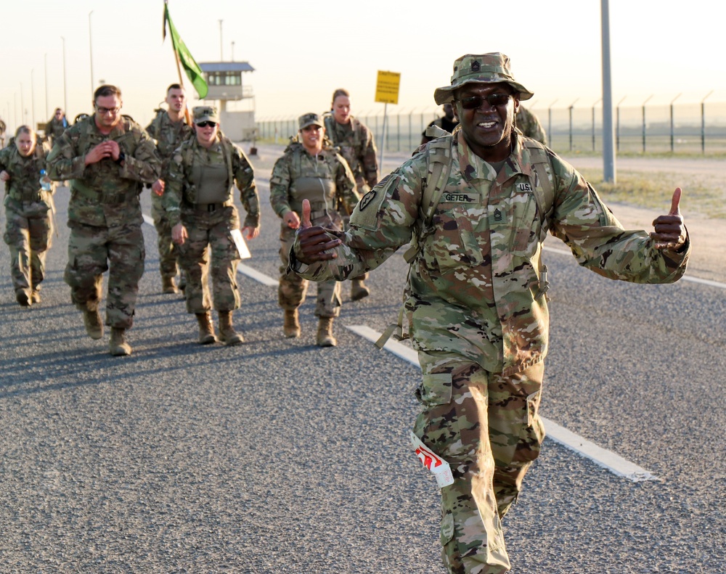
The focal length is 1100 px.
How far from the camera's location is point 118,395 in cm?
763

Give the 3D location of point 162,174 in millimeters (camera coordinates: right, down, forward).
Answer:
(-1787, -1006, 9820)

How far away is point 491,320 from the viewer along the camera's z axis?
13.9 feet

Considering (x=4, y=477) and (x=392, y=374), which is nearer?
(x=4, y=477)

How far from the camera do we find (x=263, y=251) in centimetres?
1523

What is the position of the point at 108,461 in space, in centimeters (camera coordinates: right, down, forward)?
(-142, 97, 612)

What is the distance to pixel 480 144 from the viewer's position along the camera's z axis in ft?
13.7

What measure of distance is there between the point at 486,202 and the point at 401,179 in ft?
1.10

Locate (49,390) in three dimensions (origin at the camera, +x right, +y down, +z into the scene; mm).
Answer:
(-2232, 740, 7828)

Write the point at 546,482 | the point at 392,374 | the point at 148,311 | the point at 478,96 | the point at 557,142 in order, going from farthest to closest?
the point at 557,142 → the point at 148,311 → the point at 392,374 → the point at 546,482 → the point at 478,96

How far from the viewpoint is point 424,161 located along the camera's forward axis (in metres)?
4.21

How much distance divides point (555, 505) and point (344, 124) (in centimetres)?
717

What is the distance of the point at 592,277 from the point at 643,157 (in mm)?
31185

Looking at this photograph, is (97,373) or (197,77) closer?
(97,373)

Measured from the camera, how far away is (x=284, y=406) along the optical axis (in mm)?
7207

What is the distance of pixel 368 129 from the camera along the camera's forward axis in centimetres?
1175

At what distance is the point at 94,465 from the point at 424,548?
2.18m

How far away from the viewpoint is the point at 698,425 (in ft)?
21.3

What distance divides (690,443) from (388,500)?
188cm

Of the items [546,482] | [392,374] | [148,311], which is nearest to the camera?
[546,482]

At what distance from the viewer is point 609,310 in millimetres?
10328

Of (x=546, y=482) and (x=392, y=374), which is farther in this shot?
(x=392, y=374)

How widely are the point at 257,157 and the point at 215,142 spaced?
122 feet
